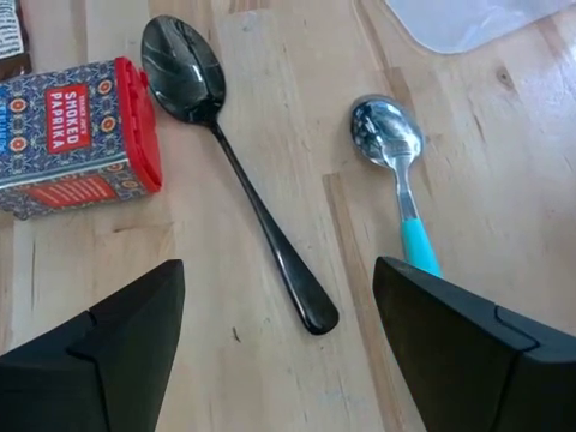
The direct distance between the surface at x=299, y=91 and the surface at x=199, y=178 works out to eight centimetres.
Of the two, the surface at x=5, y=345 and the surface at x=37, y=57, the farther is the surface at x=37, y=57.
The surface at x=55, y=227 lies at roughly twenty-one centimetres from the camera.
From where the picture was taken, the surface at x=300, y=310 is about twenty centimetres away.
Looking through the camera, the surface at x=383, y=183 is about twenty-three centimetres away.
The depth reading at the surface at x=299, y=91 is twenty-four centimetres.
